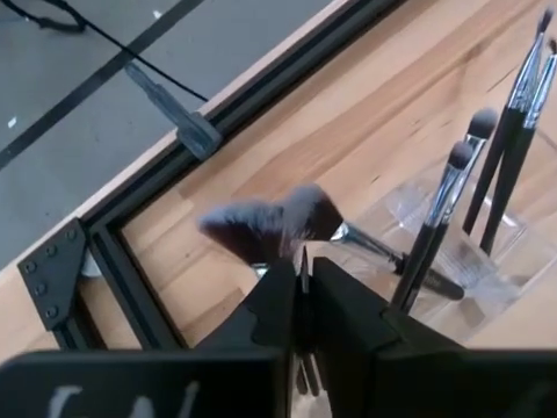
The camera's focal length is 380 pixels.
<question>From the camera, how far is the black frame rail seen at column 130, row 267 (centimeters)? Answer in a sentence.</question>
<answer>Its depth is about 26.9 centimetres.</answer>
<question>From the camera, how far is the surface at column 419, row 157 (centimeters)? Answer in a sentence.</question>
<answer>Its depth is about 25.9 centimetres.</answer>
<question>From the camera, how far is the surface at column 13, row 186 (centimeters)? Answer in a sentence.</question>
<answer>Its depth is about 141.6 centimetres.</answer>
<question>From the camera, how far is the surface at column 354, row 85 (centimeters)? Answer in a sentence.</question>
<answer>Its depth is about 28.0 centimetres.</answer>
